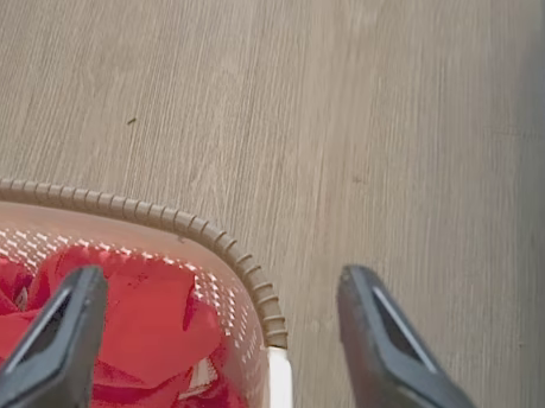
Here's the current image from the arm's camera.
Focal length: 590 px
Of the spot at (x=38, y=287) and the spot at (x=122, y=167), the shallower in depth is the spot at (x=38, y=287).
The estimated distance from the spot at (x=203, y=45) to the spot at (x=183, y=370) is 27 centimetres.
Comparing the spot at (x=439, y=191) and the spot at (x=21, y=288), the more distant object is the spot at (x=439, y=191).
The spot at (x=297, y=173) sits 44 centimetres from the camera.
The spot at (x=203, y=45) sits 47 centimetres from the camera.
